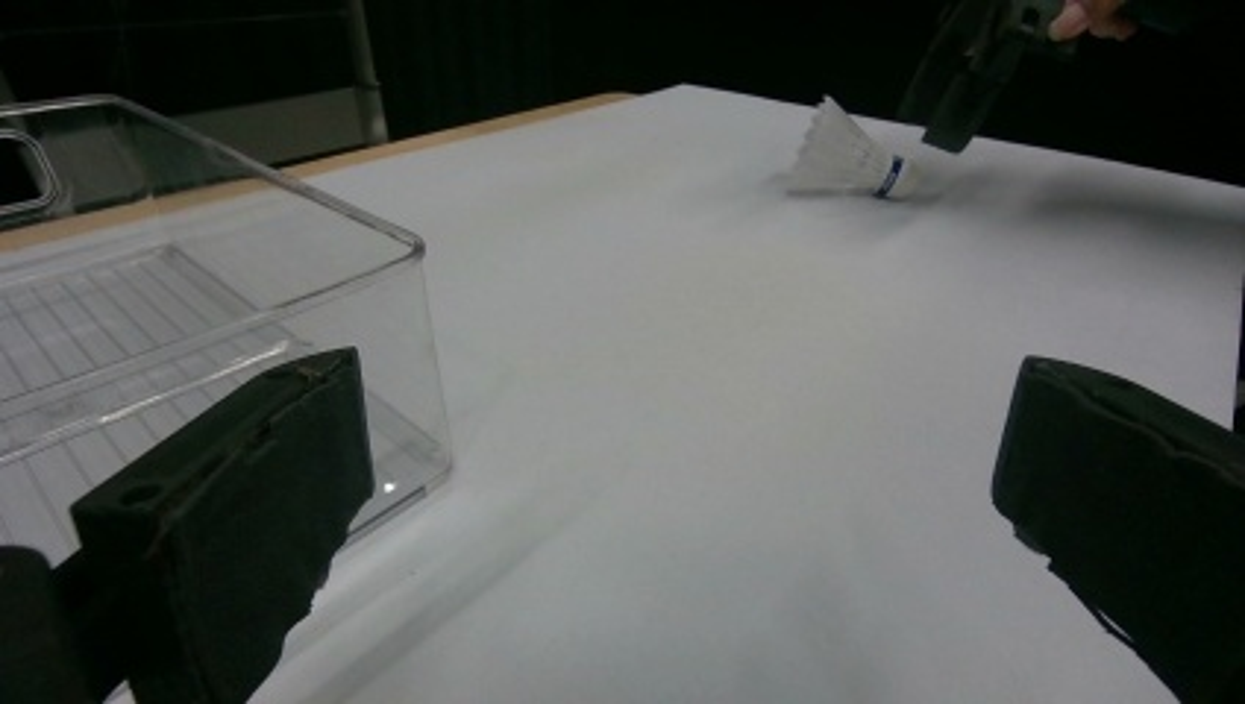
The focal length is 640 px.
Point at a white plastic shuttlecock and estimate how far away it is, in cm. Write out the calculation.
Position in the image: (844, 162)
Edge pixels: (806, 142), (914, 188)
Size in pixels = √((914 − 806)² + (188 − 142)²) = 117 px
Actual size ≈ 7.9 cm
Depth = focal length × actual size ÷ size in pixels = 640 × 7.9 ÷ 117 = 43.2 cm
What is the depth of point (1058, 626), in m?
0.165
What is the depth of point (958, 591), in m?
0.173
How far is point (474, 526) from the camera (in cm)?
18.6
